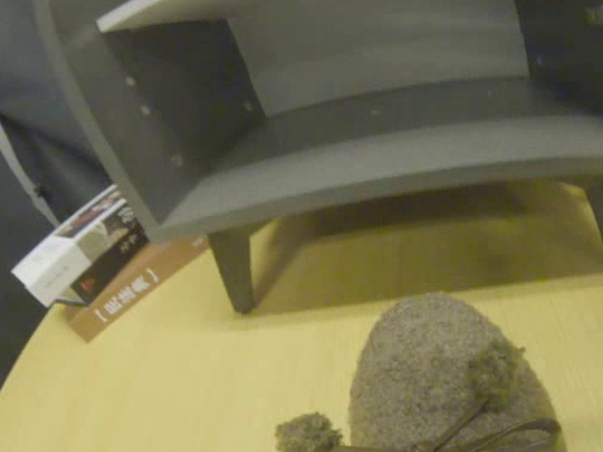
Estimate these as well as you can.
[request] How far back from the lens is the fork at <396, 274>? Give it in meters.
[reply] Not in view.
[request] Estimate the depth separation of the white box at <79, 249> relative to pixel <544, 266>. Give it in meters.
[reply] 0.12
